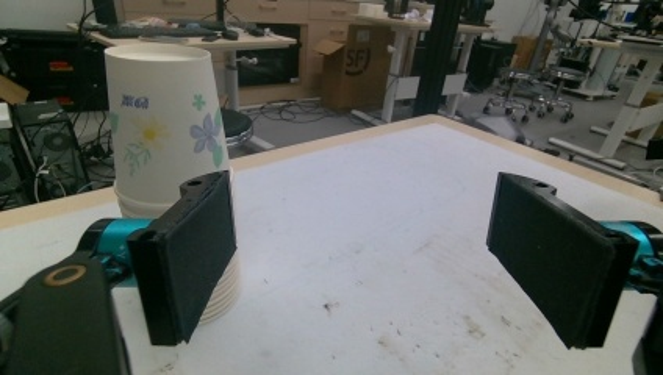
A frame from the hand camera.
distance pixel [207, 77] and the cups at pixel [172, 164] 5.2 cm
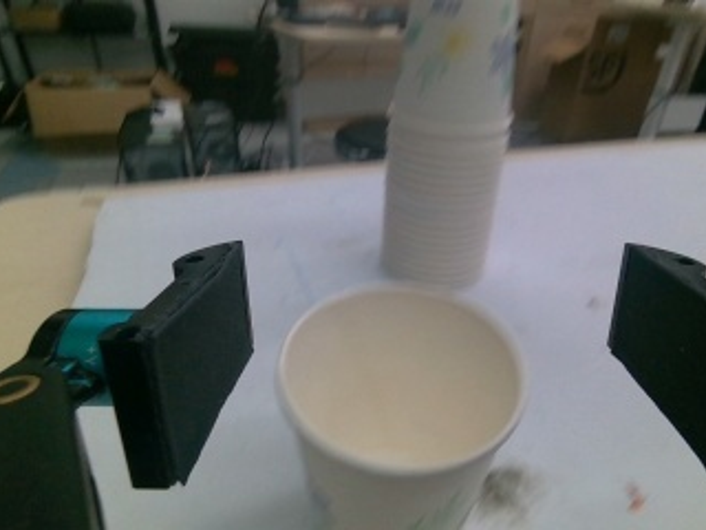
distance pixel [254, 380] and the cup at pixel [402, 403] 9.3 cm
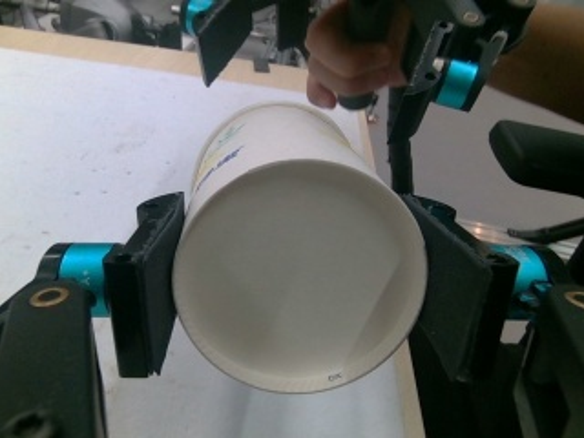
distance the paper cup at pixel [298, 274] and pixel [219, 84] 40.7 cm
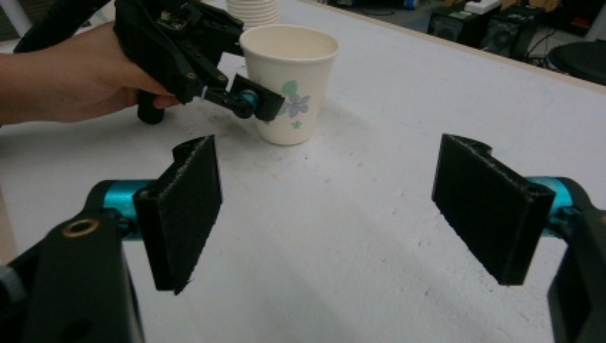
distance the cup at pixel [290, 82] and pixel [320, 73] 2.4 cm
